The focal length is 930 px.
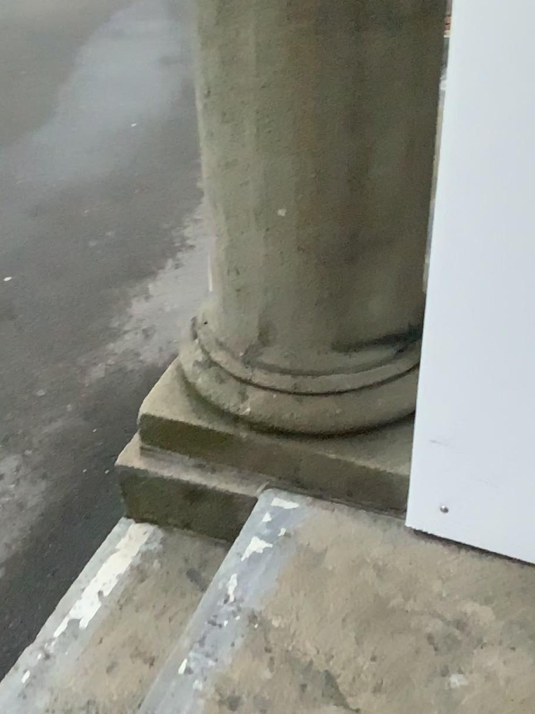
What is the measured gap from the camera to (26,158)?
392 cm

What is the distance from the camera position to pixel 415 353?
1721mm

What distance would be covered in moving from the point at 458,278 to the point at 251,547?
0.63 meters

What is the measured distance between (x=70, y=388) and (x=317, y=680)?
1297 mm

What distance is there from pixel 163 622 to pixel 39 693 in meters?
0.26

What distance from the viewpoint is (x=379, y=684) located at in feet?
4.74

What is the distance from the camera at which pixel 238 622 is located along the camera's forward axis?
155cm

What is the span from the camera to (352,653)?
58.9 inches

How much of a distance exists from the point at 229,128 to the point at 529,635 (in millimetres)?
947

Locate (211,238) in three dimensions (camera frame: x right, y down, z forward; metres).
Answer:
(-0.10, -0.21, 1.68)

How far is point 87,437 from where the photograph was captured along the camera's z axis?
2334 millimetres

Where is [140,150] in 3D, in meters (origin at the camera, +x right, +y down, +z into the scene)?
(-0.53, -0.87, 3.93)

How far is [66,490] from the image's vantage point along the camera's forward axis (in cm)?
216

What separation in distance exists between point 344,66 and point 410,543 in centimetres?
83

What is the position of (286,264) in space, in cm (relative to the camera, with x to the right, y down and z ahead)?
(3, -16, 161)

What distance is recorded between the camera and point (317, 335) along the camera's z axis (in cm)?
170

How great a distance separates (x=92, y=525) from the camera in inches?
80.2
